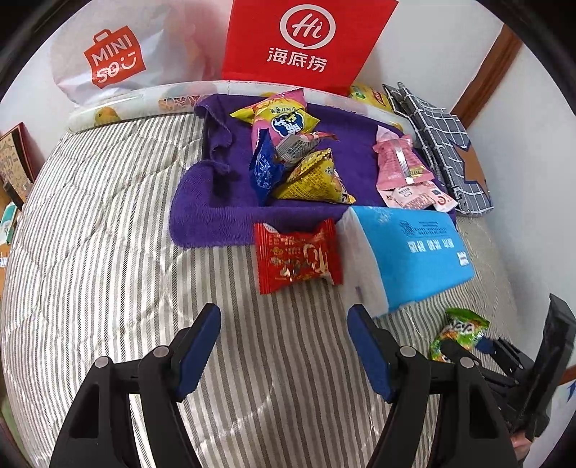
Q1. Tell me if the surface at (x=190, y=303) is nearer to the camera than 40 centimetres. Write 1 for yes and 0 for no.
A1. 1

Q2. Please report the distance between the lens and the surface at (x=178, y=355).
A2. approx. 7.1 centimetres

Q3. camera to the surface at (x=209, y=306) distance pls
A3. approx. 10.9 centimetres

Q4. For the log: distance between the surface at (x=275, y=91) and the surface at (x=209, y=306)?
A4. approx. 29.5 centimetres

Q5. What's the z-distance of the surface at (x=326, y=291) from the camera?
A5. approx. 18.9 centimetres

